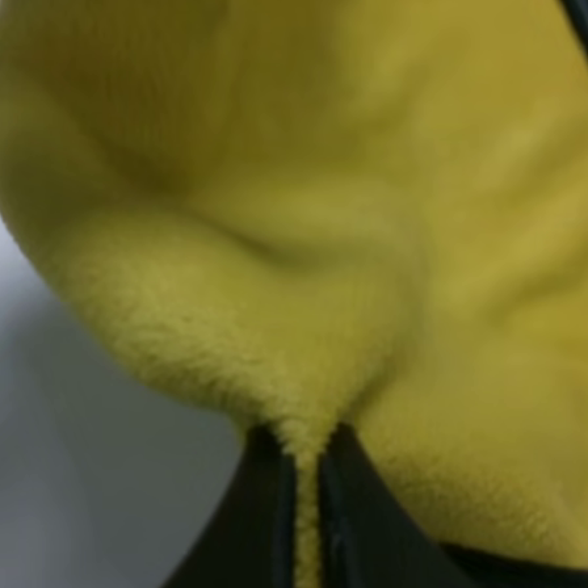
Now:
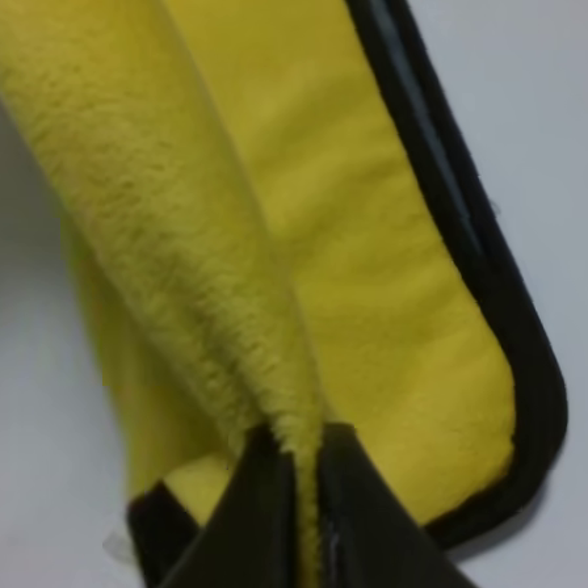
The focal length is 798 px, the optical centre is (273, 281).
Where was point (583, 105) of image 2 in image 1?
out of view
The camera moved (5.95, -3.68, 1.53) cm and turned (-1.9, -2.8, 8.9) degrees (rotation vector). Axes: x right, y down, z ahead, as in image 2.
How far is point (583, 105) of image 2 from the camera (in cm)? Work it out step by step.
Same point in image 1: out of view, so can't triangulate
Depth ~ 30.8 cm
